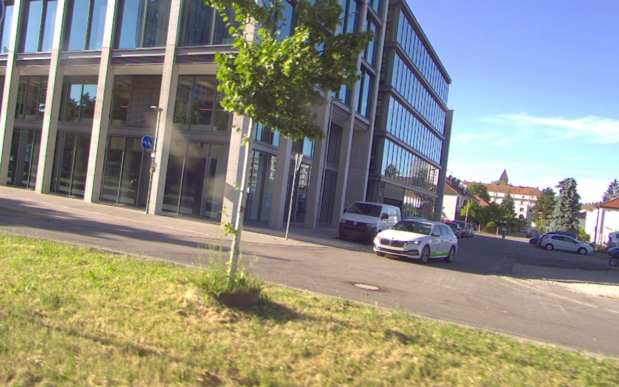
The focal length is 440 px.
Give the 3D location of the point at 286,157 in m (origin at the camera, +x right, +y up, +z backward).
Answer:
(-1.14, 1.69, -21.78)

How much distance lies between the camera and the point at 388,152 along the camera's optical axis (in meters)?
37.4

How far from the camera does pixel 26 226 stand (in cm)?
1067

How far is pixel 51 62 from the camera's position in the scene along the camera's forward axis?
22729mm

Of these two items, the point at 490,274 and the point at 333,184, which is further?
the point at 333,184

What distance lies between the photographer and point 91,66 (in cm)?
2187

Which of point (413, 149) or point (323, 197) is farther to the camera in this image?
point (413, 149)

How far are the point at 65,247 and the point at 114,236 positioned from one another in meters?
3.65

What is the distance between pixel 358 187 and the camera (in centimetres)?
3236

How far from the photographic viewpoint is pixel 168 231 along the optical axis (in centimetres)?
1455

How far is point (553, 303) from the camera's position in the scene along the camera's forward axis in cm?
1057

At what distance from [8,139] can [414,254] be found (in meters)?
23.2

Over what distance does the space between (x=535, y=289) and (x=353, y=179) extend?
20421 millimetres

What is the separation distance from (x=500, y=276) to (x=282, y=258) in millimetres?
8286

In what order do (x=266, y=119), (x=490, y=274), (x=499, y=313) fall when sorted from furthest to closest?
(x=490, y=274)
(x=499, y=313)
(x=266, y=119)

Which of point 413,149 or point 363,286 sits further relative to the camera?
point 413,149

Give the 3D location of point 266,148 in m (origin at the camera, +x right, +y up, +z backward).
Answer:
(-2.30, 2.30, -23.29)

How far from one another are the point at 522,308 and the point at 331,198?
2338 centimetres

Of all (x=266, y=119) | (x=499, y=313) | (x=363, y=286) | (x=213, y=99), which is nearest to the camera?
(x=266, y=119)

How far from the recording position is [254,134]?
5350mm

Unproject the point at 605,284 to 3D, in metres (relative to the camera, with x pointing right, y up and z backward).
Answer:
(9.92, -2.95, -15.92)

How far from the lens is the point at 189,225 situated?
17.1m

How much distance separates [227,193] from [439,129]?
4146 centimetres
